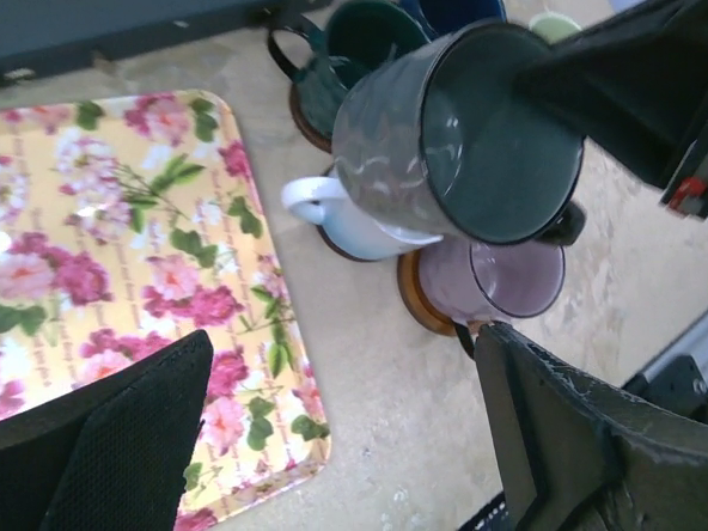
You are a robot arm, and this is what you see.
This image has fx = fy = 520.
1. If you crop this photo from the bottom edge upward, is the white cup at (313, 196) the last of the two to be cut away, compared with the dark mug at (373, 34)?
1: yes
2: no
2
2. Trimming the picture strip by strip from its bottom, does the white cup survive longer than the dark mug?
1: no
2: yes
1
